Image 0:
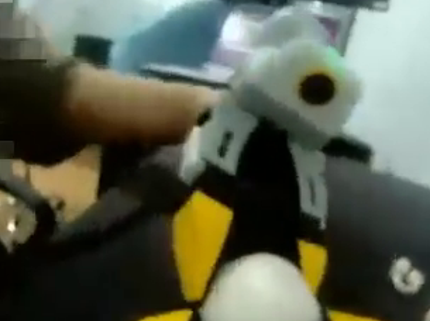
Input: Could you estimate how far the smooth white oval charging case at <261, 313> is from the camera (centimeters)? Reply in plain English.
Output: Depth: 9.1 cm.
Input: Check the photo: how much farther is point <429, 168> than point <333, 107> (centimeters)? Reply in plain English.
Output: Something like 62.4 cm.
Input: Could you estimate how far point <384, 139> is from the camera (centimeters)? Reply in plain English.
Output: Maybe 118.2 cm.
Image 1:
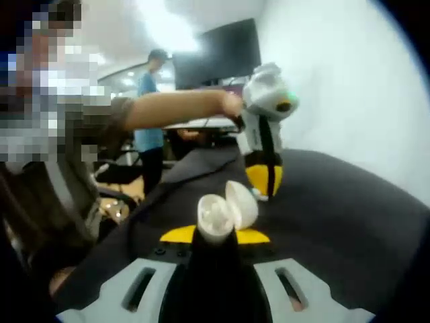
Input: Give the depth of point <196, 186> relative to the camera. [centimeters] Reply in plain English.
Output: Depth: 25.2 cm.
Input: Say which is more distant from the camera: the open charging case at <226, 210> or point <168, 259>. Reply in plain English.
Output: The open charging case at <226, 210> is the more distant one.
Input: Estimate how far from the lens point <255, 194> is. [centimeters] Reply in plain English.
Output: Point <255, 194> sits about 20.1 cm away.
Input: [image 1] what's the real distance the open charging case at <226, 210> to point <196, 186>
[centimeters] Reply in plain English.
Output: roughly 14.3 cm
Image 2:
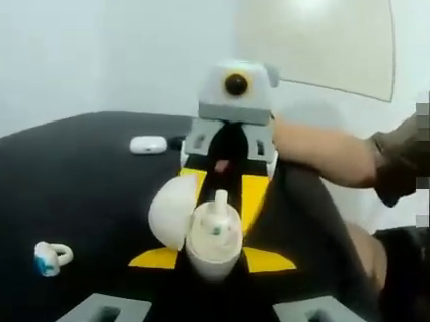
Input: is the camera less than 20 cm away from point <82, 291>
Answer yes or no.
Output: yes
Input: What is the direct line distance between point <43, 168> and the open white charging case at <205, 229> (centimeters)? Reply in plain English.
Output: Roughly 25.8 cm.
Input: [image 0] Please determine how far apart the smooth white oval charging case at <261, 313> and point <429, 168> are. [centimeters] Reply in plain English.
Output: Around 98.4 cm, point to point.
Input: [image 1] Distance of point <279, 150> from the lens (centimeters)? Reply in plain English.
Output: 22.4 cm from the camera.
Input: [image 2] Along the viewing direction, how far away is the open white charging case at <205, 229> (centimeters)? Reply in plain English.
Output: The depth is 9.8 cm.
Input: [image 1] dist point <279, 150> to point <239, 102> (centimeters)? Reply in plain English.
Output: It's about 10.3 cm.
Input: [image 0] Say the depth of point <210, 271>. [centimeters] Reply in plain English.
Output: It's 12.1 cm away.
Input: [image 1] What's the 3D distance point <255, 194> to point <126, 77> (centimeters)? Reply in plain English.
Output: I get 367.4 cm.
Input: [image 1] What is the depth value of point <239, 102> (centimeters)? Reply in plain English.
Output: Approximately 21.5 cm.
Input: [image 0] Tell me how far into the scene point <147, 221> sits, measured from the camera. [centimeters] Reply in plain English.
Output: 21.2 cm from the camera.
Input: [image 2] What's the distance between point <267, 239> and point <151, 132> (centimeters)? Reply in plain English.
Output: Roughly 35.5 cm.
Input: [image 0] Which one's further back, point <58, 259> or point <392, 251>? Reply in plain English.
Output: Point <392, 251> is further.
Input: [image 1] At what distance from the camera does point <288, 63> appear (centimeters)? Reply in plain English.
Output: Point <288, 63> sits about 85.4 cm away.
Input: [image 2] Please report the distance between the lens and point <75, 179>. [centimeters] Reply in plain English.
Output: I'd estimate 20.8 cm.
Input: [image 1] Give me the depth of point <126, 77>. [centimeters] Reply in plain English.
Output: Its depth is about 239.0 cm.
